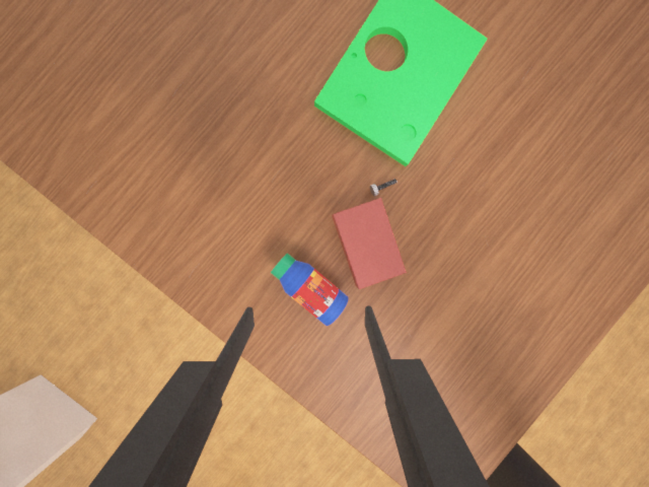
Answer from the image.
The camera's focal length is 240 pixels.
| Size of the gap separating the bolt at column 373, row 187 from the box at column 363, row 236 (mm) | 5mm |
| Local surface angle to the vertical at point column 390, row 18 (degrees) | 90° |
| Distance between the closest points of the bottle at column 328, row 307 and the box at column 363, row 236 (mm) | 15mm |
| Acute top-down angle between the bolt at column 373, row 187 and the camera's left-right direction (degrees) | 23° |
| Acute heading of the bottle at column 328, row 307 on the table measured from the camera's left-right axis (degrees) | 40° |
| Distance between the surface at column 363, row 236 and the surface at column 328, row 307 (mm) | 91mm |
